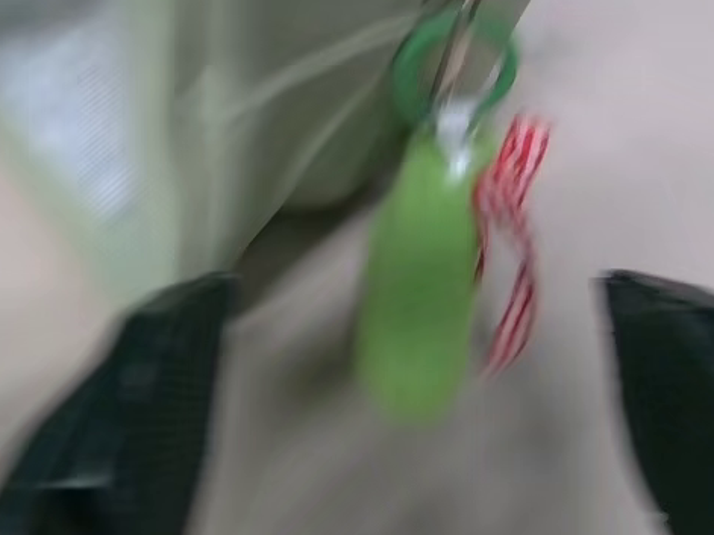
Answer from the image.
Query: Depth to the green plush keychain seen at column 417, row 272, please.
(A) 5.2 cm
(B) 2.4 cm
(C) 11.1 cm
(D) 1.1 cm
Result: (C) 11.1 cm
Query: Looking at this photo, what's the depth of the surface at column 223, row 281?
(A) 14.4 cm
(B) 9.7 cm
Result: (B) 9.7 cm
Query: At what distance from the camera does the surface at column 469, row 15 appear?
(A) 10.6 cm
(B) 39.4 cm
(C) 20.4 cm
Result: (A) 10.6 cm
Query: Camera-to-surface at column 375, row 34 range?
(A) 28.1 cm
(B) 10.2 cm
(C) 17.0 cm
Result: (B) 10.2 cm
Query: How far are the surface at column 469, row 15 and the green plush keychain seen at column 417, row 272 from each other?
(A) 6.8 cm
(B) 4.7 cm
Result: (B) 4.7 cm
